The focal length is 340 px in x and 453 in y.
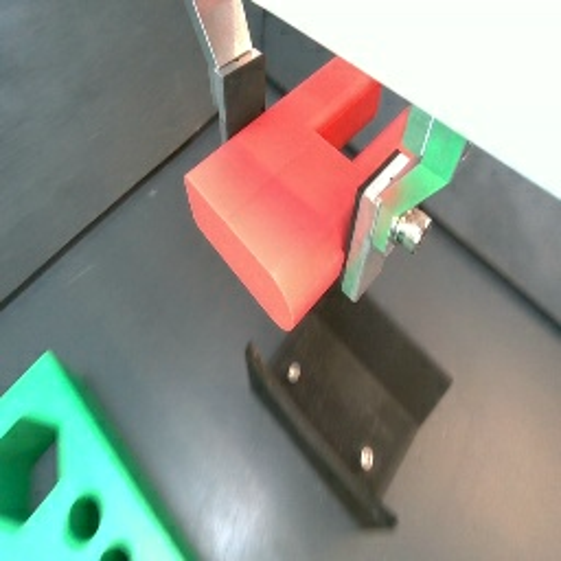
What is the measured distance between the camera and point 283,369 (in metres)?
0.294

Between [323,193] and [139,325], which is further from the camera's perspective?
[139,325]

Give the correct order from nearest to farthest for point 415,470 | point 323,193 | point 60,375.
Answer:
point 323,193, point 60,375, point 415,470

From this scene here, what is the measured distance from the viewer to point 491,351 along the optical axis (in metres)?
0.308

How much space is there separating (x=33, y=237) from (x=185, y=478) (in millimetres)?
223

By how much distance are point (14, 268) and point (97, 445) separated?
177 mm

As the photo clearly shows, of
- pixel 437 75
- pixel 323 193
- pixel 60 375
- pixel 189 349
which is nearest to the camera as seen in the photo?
pixel 437 75

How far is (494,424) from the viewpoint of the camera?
0.285 m

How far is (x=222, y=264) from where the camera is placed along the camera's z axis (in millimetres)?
339

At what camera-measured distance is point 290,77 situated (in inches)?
16.26

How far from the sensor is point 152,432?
0.281 m

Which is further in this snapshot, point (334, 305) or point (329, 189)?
point (334, 305)

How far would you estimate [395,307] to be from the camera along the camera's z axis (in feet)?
1.061

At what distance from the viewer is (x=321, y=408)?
0.924 ft

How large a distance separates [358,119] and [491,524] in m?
0.248

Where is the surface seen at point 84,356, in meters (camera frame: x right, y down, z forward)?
(-0.169, 0.049, 0.304)

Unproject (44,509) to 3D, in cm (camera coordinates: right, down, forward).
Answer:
(-14.5, 10.8, 21.6)

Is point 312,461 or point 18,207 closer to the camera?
point 312,461

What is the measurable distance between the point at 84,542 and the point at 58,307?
171 millimetres

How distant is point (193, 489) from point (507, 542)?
23.8 cm

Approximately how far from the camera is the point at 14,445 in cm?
24.4

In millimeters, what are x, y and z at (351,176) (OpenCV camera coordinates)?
(32, -33, 143)

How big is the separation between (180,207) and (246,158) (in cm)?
23.5
